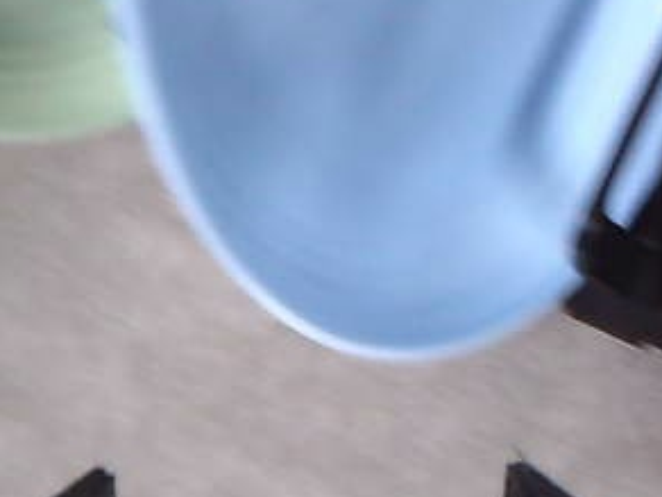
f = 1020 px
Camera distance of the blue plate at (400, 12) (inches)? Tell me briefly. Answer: 9.9 inches.
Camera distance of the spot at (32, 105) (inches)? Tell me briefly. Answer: 11.3 inches.
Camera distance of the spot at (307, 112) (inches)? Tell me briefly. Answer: 9.5 inches.
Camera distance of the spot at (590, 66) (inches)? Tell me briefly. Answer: 10.7 inches.
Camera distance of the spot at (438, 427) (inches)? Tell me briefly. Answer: 12.0 inches.
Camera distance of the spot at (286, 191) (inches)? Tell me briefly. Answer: 9.5 inches.
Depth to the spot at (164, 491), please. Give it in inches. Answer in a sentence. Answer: I'd say 12.3 inches.
